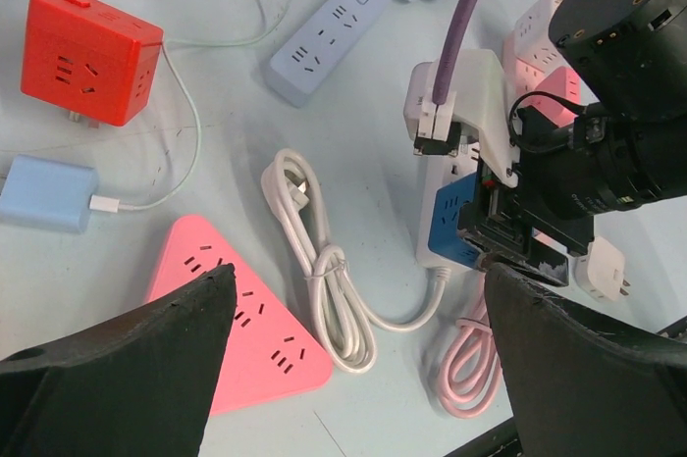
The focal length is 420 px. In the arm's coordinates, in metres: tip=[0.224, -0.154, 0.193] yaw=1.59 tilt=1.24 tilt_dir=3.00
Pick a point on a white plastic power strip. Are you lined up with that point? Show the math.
White plastic power strip: pixel (304, 62)
Where the gripper would land if it went straight down: (267, 322)
Offset right in the picture ≈ 0.017 m
Offset up in the picture ≈ 0.221 m
Picture right, in the arm's axes = (cos(yaw), sin(yaw)) = (cos(1.59), sin(1.59)) = (-0.019, 1.000)
Picture up, in the arm's axes = (-sin(yaw), cos(yaw)) = (-1.000, -0.019)
Move = offset right × picture right + offset up × picture up = 0.017 × (-0.019, 1.000) + 0.221 × (-1.000, -0.019) = (-0.221, 0.013) m
New position = tip + move = (0.224, -0.154) + (-0.221, 0.013) = (0.003, -0.141) m
Length of the move = √((-0.221)² + 0.013²) = 0.221 m
Lined up (within 0.02 m)? 0.221 ≥ 0.02, so no
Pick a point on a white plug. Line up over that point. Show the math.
White plug: pixel (599, 268)
Where the gripper would land if it went straight down: (267, 322)
Offset right in the picture ≈ 0.365 m
Offset up in the picture ≈ 0.073 m
Picture right, in the arm's axes = (cos(yaw), sin(yaw)) = (cos(1.59), sin(1.59)) = (-0.019, 1.000)
Picture up, in the arm's axes = (-sin(yaw), cos(yaw)) = (-1.000, -0.019)
Move = offset right × picture right + offset up × picture up = 0.365 × (-0.019, 1.000) + 0.073 × (-1.000, -0.019) = (-0.080, 0.364) m
New position = tip + move = (0.224, -0.154) + (-0.080, 0.364) = (0.144, 0.210) m
Length of the move = √((-0.080)² + 0.364²) = 0.373 m
Lined up before the move (within 0.02 m)? 0.373 ≥ 0.02, so no
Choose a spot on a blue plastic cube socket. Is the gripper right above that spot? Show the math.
Blue plastic cube socket: pixel (50, 187)
Where the gripper would land if it went straight down: (267, 322)
Offset right in the picture ≈ -0.139 m
Offset up in the picture ≈ 0.076 m
Picture right, in the arm's axes = (cos(yaw), sin(yaw)) = (cos(1.59), sin(1.59)) = (-0.019, 1.000)
Picture up, in the arm's axes = (-sin(yaw), cos(yaw)) = (-1.000, -0.019)
Move = offset right × picture right + offset up × picture up = -0.139 × (-0.019, 1.000) + 0.076 × (-1.000, -0.019) = (-0.073, -0.140) m
New position = tip + move = (0.224, -0.154) + (-0.073, -0.140) = (0.151, -0.294) m
Length of the move = √((-0.073)² + (-0.140)²) = 0.158 m
Lined up (within 0.02 m)? 0.158 ≥ 0.02, so no
